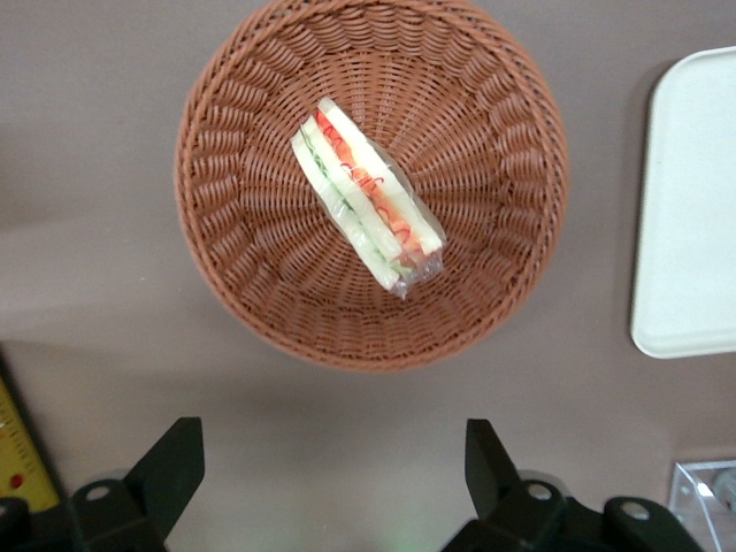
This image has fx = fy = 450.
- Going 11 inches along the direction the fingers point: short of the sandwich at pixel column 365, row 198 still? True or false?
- false
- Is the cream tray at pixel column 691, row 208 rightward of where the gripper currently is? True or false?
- true
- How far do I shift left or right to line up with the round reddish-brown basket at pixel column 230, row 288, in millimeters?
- left 102 millimeters
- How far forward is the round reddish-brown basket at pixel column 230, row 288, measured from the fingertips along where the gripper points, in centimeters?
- 20.9 centimeters
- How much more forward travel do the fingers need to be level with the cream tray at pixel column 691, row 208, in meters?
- 0.232 meters
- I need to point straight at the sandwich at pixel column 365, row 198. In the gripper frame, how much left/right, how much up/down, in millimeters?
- right 9 millimeters, then up 84 millimeters
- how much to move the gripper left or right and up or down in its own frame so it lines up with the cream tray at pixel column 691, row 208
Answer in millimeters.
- right 289 millimeters, then up 78 millimeters
